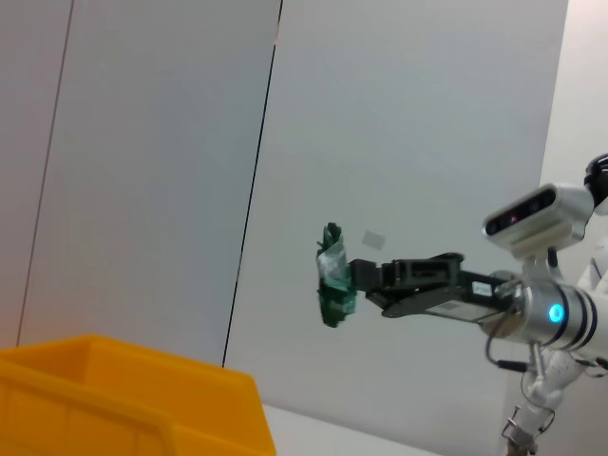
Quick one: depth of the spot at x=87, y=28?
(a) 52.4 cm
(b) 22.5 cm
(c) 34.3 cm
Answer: (a) 52.4 cm
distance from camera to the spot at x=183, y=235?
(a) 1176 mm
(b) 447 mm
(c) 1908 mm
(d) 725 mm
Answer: (d) 725 mm
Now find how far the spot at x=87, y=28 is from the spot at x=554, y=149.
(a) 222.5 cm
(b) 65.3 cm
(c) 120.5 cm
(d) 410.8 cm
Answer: (a) 222.5 cm
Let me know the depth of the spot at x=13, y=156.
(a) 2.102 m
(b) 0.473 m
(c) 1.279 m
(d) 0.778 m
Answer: (b) 0.473 m
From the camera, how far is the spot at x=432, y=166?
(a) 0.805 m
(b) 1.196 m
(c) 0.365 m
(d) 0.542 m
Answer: (a) 0.805 m
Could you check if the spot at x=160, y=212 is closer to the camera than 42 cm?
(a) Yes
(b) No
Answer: (b) No
